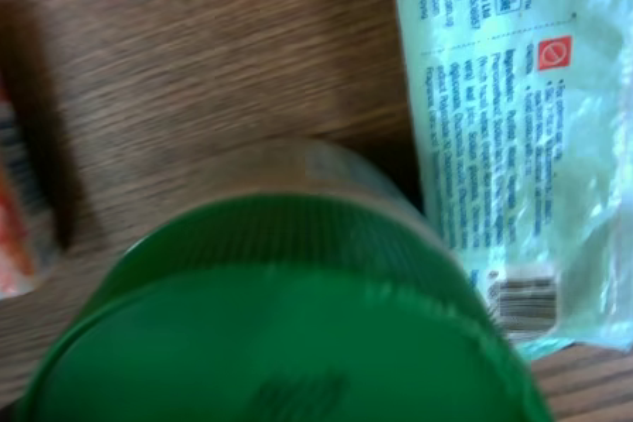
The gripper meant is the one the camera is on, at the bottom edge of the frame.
Input: Across and up/down, how far is the teal packet seen at (560, 83) from where the TCP is pointing?
A. right by 6 centimeters, down by 6 centimeters
B. right by 6 centimeters, up by 6 centimeters
C. left by 6 centimeters, down by 6 centimeters
D. left by 6 centimeters, up by 6 centimeters
Output: B.
Input: Along the gripper's pointing direction, would the teal packet seen at (560, 83) lie beyond a 3.4 centimeters advance?
A. Yes
B. No
Output: B.
Input: Work out how far the gripper fingertips are from the green-lidded jar seen at (283, 370).
A. 3 centimeters
B. 5 centimeters
C. 15 centimeters
D. 9 centimeters
Output: B.
